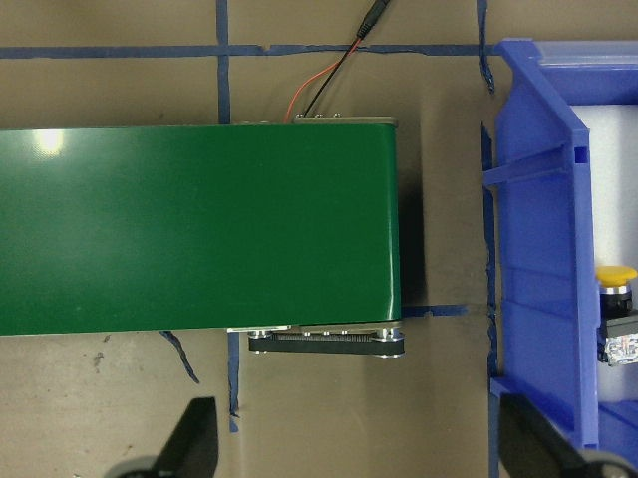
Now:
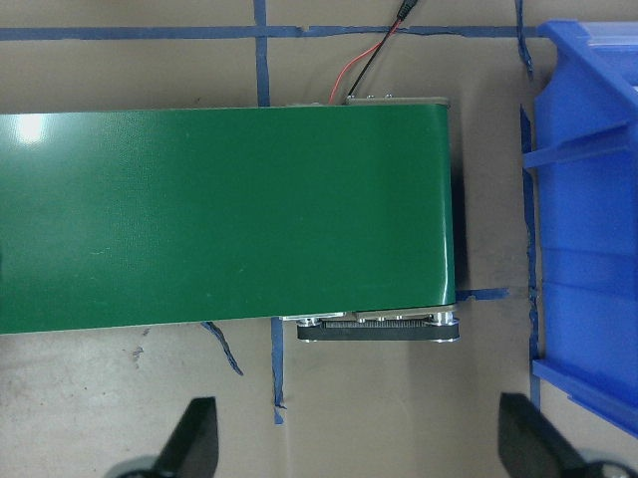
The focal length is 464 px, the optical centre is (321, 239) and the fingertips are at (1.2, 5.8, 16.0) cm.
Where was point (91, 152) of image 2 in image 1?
[62, 168]
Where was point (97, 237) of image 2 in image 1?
[70, 248]
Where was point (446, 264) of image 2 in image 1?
[391, 281]
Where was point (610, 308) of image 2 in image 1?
[557, 329]
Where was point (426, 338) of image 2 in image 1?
[373, 352]
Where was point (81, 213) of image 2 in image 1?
[56, 225]
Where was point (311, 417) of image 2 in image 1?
[266, 426]
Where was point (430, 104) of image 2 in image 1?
[377, 123]
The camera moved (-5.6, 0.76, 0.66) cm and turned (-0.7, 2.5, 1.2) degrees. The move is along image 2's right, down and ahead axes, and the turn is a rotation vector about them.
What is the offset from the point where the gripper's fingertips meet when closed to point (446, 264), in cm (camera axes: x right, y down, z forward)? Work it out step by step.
Same point in image 1: (391, 281)
Lens distortion: small
With the camera's turn undone = (391, 281) rotated by (0.7, -2.5, -1.2) degrees = (371, 274)
Parallax in x = 371 - 446 = -75 px
Pixels from centre = 371 - 321 = 50 px
Depth = (focal length * move right - pixels from centre * move ahead) / parallax = (464 * (-5.6) - 50 * 0.66) / (-75) = (-2598.4 - 33) / (-75) = -2631.4 / (-75) = 35.1 cm
Right of the camera = (x - centre x) * depth / focal length = (446 - 321) * 35.1 / 464 = 9.5 cm
Down from the camera = (y - centre y) * depth / focal length = (264 - 239) * 35.1 / 464 = 1.9 cm
From the fingertips = (right, down, depth) - fingertips = (9.5, 1.9, 35.1) - (1.2, 5.8, 16.0) = (8.3, -3.9, 19.1) cm
Between the fingers? no
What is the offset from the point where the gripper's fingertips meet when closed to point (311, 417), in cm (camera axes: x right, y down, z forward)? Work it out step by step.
Same point in image 1: (266, 426)
Lens distortion: small
With the camera's turn undone = (266, 426) rotated by (0.7, -2.5, -1.2) degrees = (250, 422)
Parallax in x = 250 - 311 = -61 px
Pixels from centre = 250 - 321 = -71 px
Depth = (focal length * move right - pixels from centre * move ahead) / parallax = (464 * (-5.6) - (-71) * 0.66) / (-61) = (-2598.4 - (-46.86)) / (-61) = -2551.54 / (-61) = 41.8 cm
Right of the camera = (x - centre x) * depth / focal length = (311 - 321) * 41.8 / 464 = -0.9 cm
Down from the camera = (y - centre y) * depth / focal length = (417 - 239) * 41.8 / 464 = 16.0 cm
From the fingertips = (right, down, depth) - fingertips = (-0.9, 16.0, 41.8) - (1.2, 5.8, 16.0) = (-2.1, 10.2, 25.8) cm
Between the fingers? no
